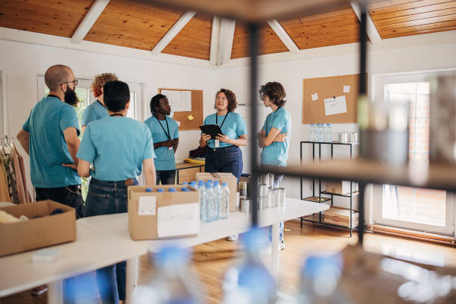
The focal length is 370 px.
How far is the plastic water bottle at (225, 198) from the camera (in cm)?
239.1
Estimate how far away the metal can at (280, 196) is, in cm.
275.2
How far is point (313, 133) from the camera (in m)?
4.961
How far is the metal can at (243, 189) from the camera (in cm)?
272.5
